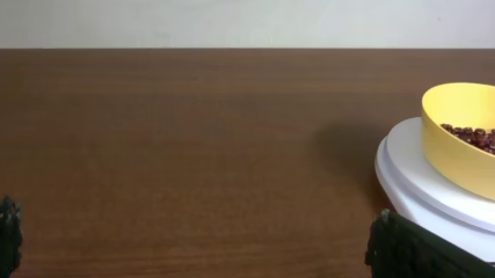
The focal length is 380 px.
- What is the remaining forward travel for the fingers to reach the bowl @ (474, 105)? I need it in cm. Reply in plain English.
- Looking down the gripper's axis, the fingertips are behind the bowl @ (474, 105) by 23.5 cm.
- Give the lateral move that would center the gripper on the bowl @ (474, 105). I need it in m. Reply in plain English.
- The lateral offset of the bowl @ (474, 105) from the gripper fingertips is 0.252 m to the right.
